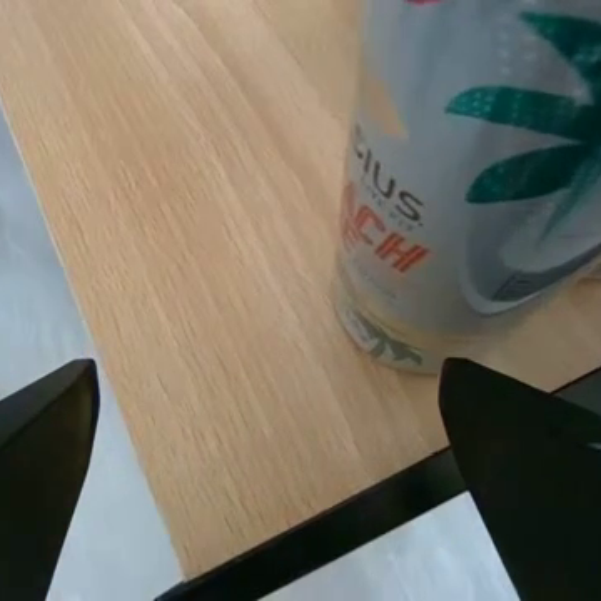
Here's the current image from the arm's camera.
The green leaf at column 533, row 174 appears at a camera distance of 8 centimetres.
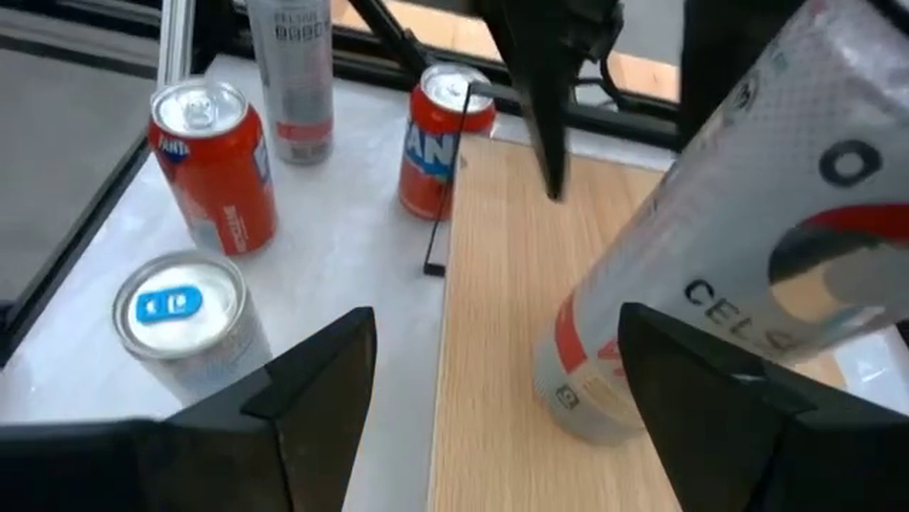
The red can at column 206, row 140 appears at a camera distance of 26 centimetres.
